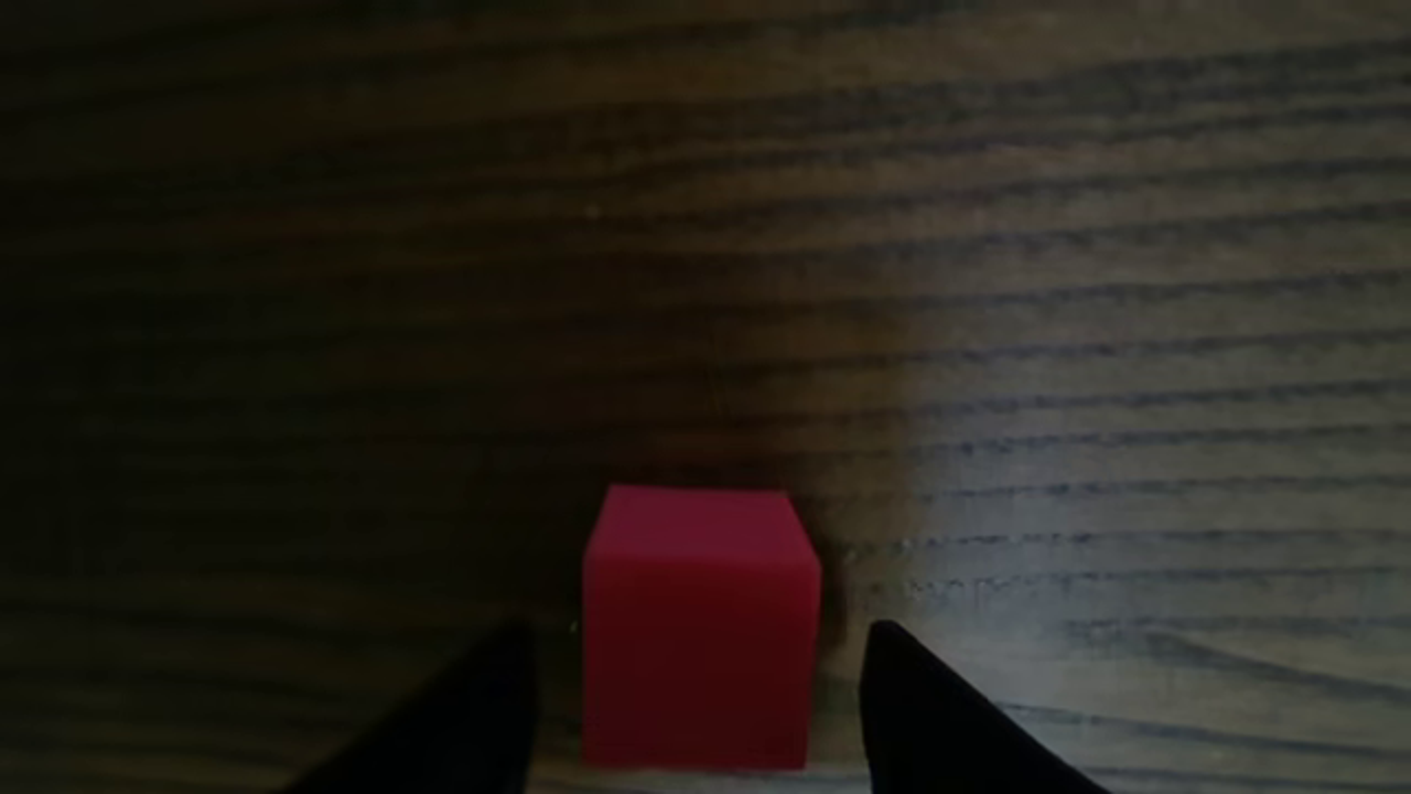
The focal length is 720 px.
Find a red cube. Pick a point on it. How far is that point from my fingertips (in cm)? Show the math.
Where the fingertips would meet: at (691, 663), depth ≈ 9.6 cm
Red cube: at (702, 576), depth ≈ 7.8 cm
Ahead = object depth − fingertip depth = 7.8 − 9.6 = -1.8 cm
Right of the fingertips ≈ 0.1 cm
Down from the fingertips ≈ -1.6 cm
Total distance = √(ahead² + right² + down²) = √((-1.8)² + 0.1² + (-1.6)²) = 2.4 cm
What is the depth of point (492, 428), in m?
0.10
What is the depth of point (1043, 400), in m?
0.10
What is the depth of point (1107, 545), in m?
0.11
